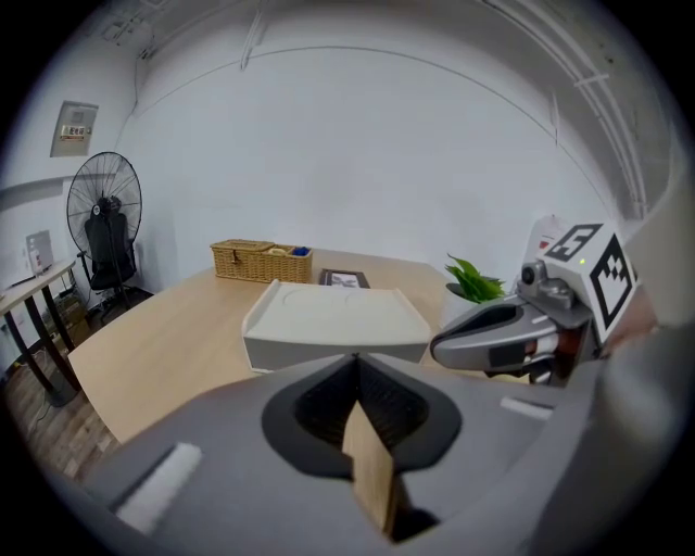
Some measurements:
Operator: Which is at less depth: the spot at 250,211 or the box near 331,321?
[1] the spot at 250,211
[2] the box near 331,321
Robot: 2
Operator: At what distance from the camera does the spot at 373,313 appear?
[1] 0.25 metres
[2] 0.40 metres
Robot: 1
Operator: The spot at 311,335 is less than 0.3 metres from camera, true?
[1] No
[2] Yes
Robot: 2
